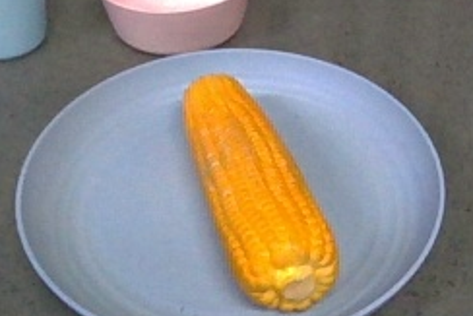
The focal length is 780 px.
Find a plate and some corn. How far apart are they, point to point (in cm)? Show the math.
Plate: pixel (115, 225), depth ≈ 40.8 cm
Corn: pixel (274, 227), depth ≈ 35.0 cm
Gap in the image plane ≈ 8.3 cm
Depth gap = 40.8 − 35.0 = 5.8 cm
Straight-line distance = √(gap in the image plane² + depth gap²) = √(8.3² + 5.8²) = 10.1 cm
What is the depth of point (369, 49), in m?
0.555
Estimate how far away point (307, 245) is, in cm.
34.7
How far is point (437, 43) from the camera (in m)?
0.562
